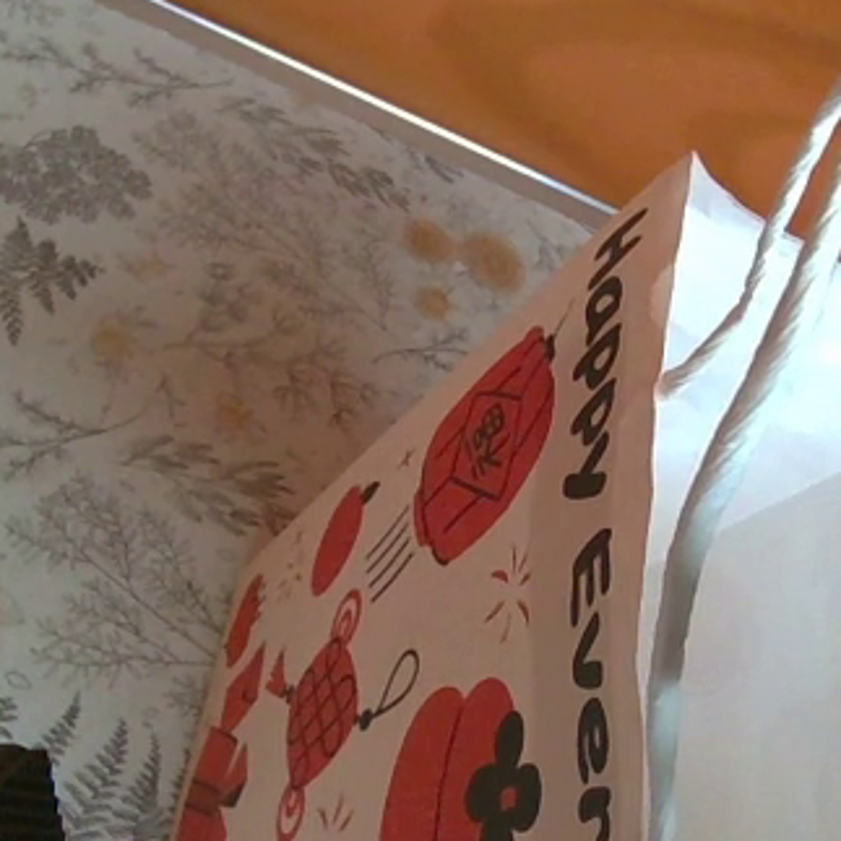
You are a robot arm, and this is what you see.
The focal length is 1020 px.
Question: lateral delta fingertips to the bag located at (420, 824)
Answer: 0.014 m left.

Question: How much lateral travel brings the tool tip in line with the red lantern drawing located at (324, 717)?
Answer: 0.043 m left.

Question: Give me the range from the camera to the red lantern drawing located at (324, 717).
Answer: 0.261 m.

Question: If the gripper moves 0.05 m in the direction it points, is it still short of the bag, or not?
Answer: Yep.

Question: Tell me the up/down offset of the bag relative to the end effector's line of sight in the wrist image.
Answer: 0.089 m down.

